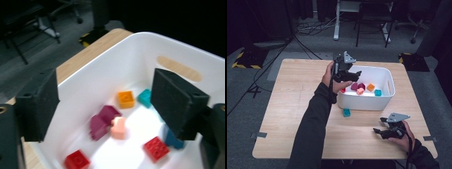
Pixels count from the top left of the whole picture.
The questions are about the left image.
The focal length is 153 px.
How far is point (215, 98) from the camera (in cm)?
24.3
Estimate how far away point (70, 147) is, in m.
0.293
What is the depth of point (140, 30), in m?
1.316
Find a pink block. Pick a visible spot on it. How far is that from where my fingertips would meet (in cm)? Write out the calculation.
Where the fingertips would meet: pixel (103, 78), depth ≈ 10.8 cm
Pink block: pixel (118, 127), depth ≈ 28.0 cm
Forward = object depth - fingertip depth = 28.0 - 10.8 = 17.2 cm
Right of the fingertips ≈ 3.6 cm
Down from the fingertips ≈ 8.4 cm
Straight-line distance = √(forward² + right² + down²) = √(17.2² + 3.6² + 8.4²) = 19.5 cm
